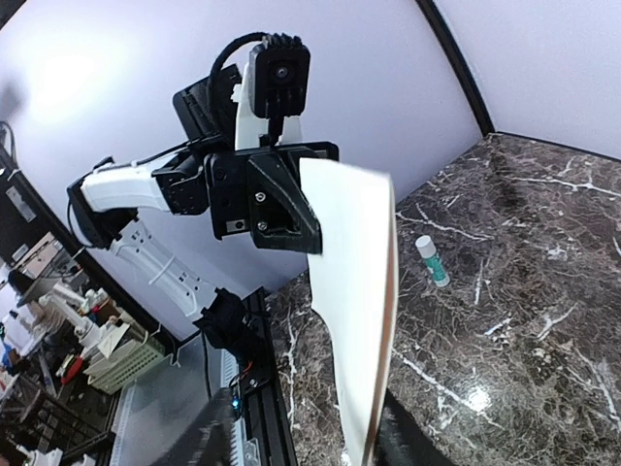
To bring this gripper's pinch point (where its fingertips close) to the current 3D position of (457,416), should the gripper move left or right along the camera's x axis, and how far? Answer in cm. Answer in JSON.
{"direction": "right", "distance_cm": 17.5}

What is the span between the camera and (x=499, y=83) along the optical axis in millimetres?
623

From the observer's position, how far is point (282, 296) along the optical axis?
727 millimetres

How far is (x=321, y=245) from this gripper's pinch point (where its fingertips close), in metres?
0.093

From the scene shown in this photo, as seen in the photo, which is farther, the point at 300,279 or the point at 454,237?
the point at 300,279

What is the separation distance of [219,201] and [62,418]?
10.112 feet

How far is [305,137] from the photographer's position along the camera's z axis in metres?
0.698

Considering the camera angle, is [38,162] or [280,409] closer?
[280,409]

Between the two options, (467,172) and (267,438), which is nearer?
(267,438)

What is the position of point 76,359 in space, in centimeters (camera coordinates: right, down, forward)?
(-191.7, 107.0, 224.8)

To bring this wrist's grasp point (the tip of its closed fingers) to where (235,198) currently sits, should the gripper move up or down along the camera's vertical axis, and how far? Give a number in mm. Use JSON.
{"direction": "up", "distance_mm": 76}

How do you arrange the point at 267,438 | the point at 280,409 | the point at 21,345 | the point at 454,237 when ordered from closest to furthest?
the point at 267,438, the point at 280,409, the point at 454,237, the point at 21,345

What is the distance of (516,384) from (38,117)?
0.965 m

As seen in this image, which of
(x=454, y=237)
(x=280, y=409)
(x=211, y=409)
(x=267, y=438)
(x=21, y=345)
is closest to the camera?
(x=211, y=409)

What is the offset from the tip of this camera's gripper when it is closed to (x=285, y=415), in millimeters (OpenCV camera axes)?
(-24, 224, 363)

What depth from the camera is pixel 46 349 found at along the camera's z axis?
259.9 centimetres

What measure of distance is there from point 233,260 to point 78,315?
34.57 inches

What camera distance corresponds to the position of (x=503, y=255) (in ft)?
1.448

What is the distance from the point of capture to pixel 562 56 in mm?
408

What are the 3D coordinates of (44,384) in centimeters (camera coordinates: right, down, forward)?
(-259.8, 152.4, 242.1)

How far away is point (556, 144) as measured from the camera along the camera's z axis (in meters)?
0.543

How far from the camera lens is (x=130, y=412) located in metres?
0.688

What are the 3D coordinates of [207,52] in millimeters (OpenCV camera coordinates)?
(-193, -370, 595)

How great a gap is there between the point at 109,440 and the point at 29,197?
0.612 m

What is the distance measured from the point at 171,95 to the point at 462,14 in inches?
25.98

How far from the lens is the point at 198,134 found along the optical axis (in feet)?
0.972

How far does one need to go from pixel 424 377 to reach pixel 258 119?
0.356m
